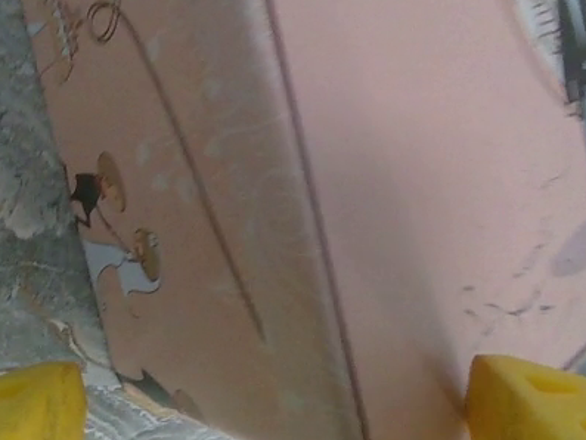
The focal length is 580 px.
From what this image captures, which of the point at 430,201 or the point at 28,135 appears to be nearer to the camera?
the point at 430,201

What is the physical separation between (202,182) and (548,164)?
2.95 inches

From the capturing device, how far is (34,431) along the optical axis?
77 mm

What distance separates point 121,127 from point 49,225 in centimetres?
4.1

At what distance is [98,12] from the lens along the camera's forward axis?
106mm

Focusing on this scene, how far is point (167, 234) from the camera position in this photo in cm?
10.8

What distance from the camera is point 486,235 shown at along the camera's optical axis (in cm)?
10.6

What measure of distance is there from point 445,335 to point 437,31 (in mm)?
51

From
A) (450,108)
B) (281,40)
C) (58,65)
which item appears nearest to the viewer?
(281,40)

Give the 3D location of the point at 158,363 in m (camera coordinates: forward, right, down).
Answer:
(0.126, -0.029, 0.031)

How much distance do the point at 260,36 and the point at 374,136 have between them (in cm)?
2.3

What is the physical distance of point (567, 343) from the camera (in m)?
0.125

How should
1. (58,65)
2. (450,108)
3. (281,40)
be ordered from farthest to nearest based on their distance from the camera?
(58,65) → (450,108) → (281,40)

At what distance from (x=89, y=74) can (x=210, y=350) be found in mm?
61

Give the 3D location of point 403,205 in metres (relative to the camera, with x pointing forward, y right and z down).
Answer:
(0.091, 0.017, -0.002)

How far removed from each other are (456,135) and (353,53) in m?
0.028

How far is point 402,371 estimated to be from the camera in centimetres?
8.9

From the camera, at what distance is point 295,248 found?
0.081m

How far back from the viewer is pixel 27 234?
134 millimetres

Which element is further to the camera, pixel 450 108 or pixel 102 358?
pixel 102 358

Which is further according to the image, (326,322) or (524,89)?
(524,89)

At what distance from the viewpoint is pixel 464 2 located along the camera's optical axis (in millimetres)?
105

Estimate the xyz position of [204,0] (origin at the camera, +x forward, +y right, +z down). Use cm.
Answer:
(8.0, -1.3, -3.1)
